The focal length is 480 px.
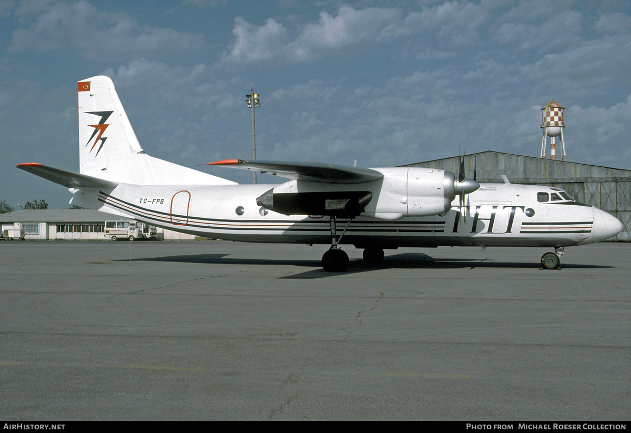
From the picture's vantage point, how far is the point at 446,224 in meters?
17.8

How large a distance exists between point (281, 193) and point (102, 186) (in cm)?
801

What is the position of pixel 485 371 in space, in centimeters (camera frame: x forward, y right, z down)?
(557, 195, 178)

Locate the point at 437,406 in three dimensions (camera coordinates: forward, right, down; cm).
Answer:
(449, 113, 176)

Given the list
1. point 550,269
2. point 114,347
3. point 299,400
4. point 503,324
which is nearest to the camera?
point 299,400

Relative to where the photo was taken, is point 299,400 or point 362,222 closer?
point 299,400

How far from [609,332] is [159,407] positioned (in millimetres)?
6799

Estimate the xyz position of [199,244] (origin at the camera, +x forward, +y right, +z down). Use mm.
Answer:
(40750, -9800, 2389)

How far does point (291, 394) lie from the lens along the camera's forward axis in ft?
15.9

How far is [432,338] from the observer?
23.8ft

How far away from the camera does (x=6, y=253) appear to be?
89.0 ft

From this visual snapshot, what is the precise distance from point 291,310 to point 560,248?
42.3 feet

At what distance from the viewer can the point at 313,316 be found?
29.1ft

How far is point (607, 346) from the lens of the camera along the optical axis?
22.0 ft

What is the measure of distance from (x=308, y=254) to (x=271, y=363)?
19.9m

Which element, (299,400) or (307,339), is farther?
(307,339)

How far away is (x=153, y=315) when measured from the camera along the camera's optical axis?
892cm

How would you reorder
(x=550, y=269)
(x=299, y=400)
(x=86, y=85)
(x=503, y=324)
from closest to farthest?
(x=299, y=400), (x=503, y=324), (x=550, y=269), (x=86, y=85)

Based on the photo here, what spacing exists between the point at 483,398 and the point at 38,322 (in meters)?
7.34

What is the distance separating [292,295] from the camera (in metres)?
11.4

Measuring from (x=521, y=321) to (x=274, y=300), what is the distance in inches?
199

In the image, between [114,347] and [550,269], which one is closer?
[114,347]

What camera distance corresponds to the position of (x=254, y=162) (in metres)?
13.6
